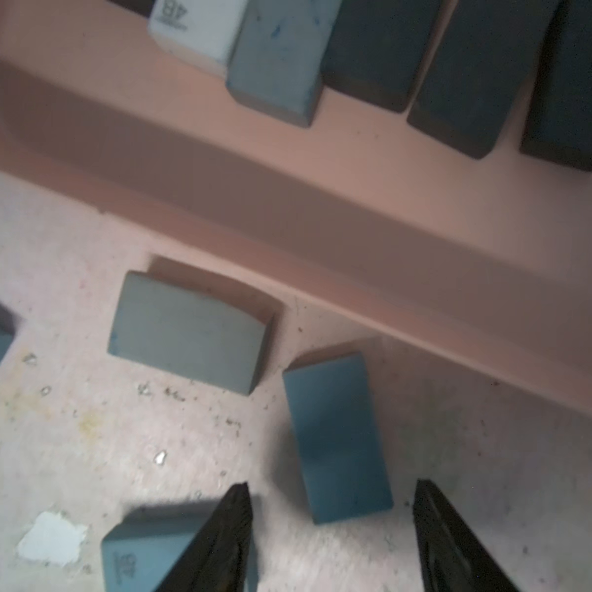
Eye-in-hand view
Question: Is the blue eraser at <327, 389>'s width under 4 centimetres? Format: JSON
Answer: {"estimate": true}

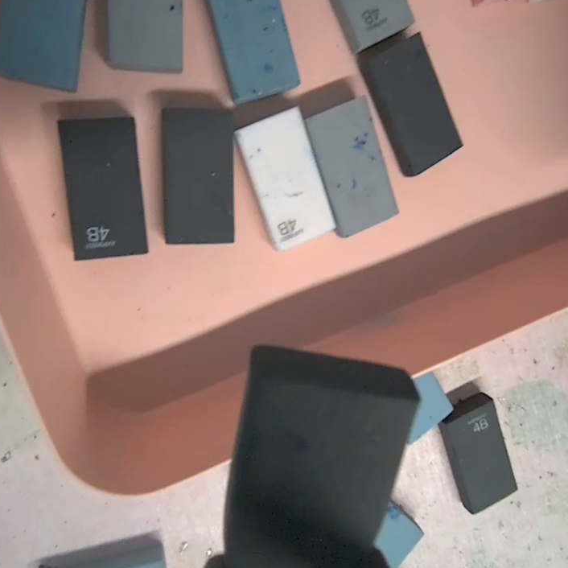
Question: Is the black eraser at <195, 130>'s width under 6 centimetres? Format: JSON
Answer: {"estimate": true}

